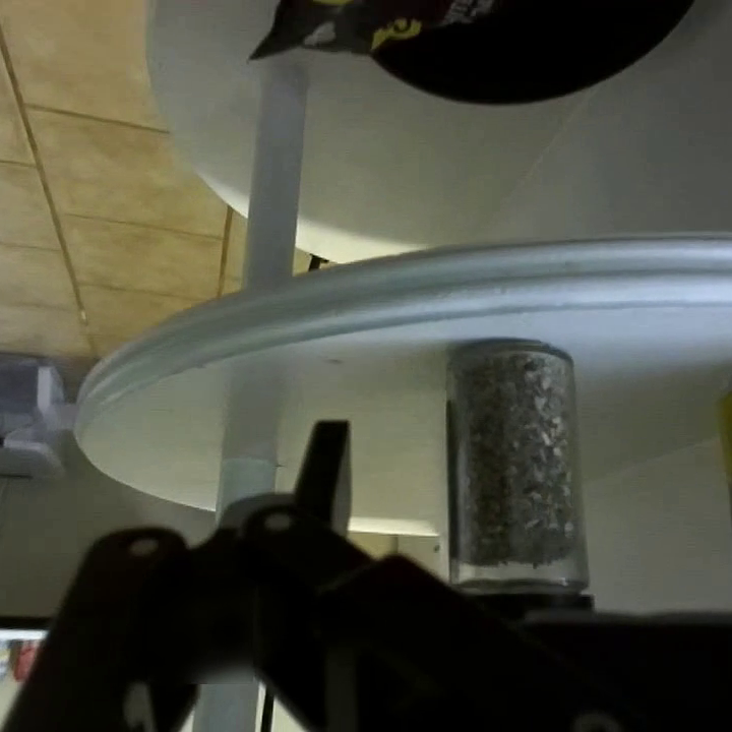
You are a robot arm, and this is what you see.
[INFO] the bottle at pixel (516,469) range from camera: 9 inches
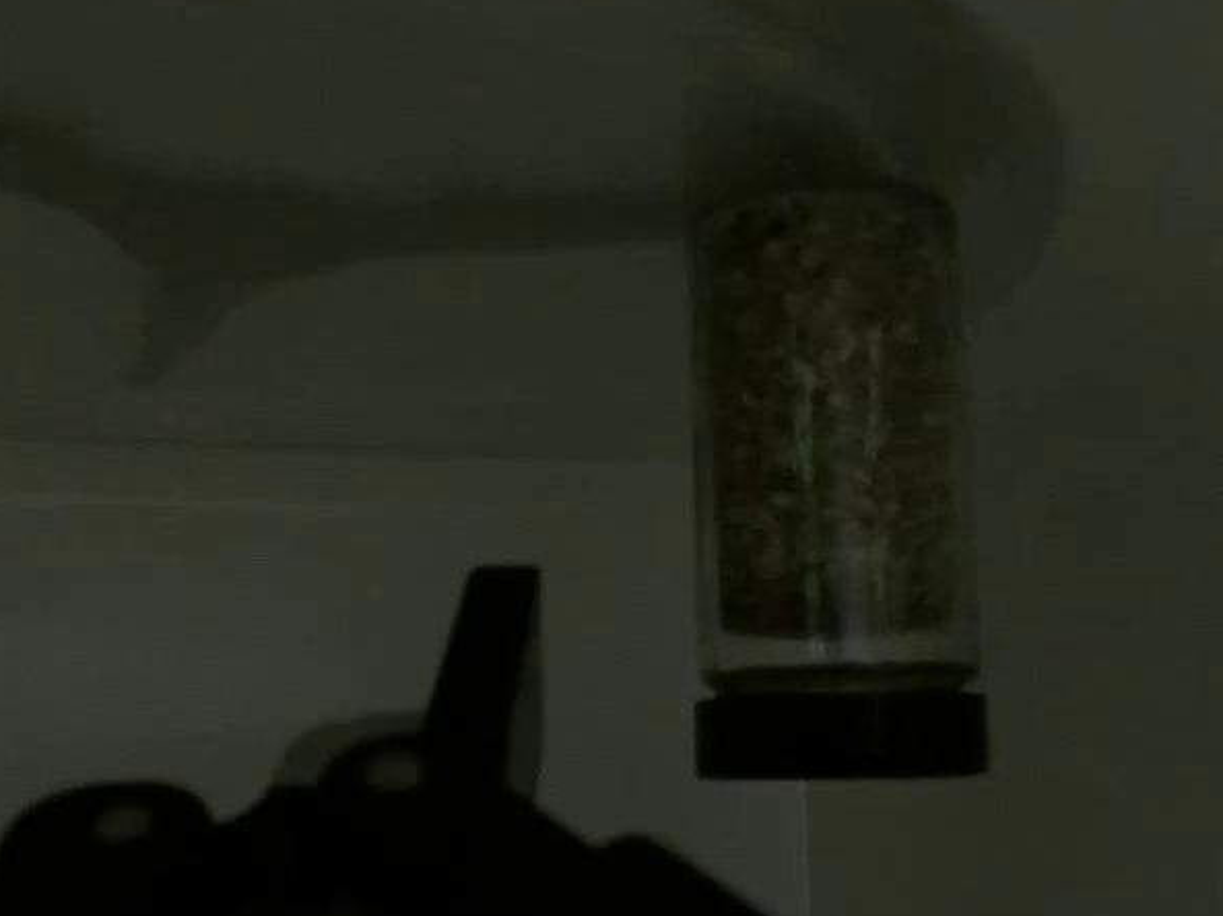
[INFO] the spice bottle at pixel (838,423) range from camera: 9 inches
